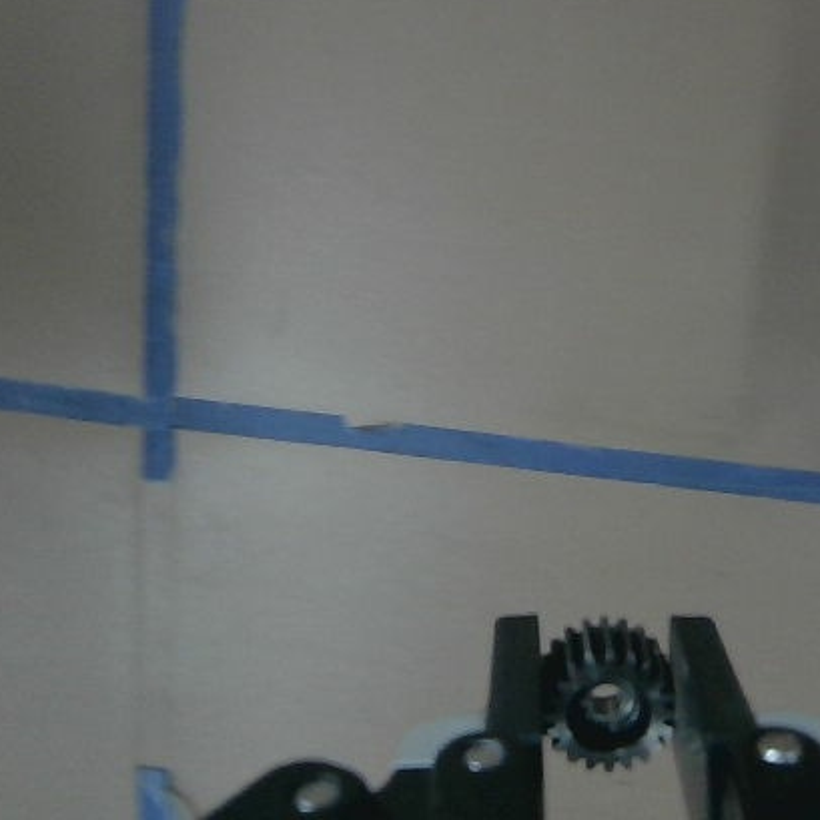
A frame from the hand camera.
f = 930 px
Operator: the gear at pixel [608, 694] how wide
(in cm) Reply in plain English.
Robot: From the image, the width of the gear at pixel [608, 694] is estimated at 1.9 centimeters.
Operator: I'd like the distance from the camera to the gear at pixel [608, 694]. (in cm) Reply in plain English.
Robot: The gear at pixel [608, 694] sits 14.1 centimeters from the camera.
